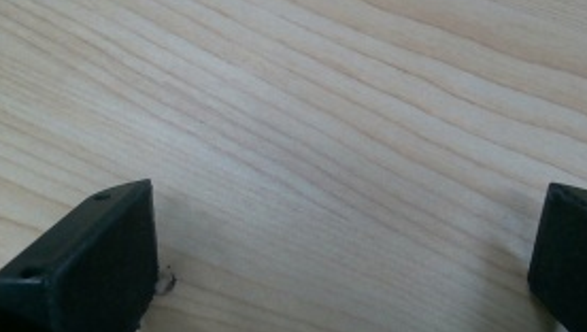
pixel [349, 296] range from camera ... 3.9 inches
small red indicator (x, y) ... not visible
